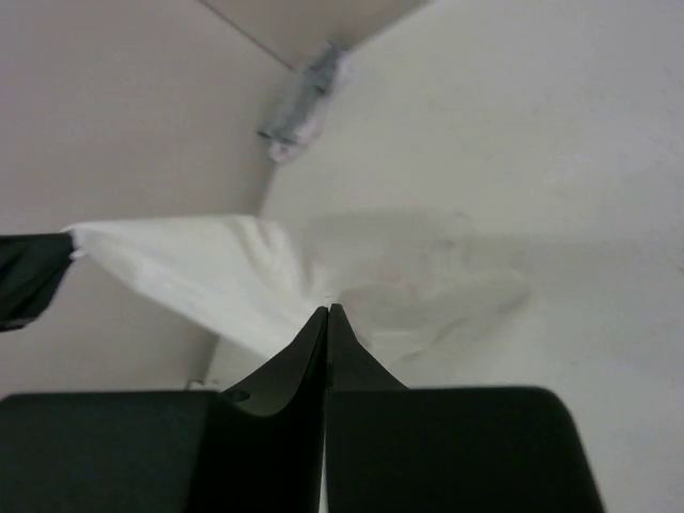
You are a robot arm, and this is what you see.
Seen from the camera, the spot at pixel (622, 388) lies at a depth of 0.292 metres.
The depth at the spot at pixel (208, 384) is 0.790 metres.
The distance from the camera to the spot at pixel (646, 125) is 0.339 metres.
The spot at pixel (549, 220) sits 0.377 metres from the camera.
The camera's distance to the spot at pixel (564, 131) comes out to 0.395 metres.
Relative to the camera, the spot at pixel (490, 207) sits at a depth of 0.432 metres.
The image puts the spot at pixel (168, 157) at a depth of 0.833 metres.
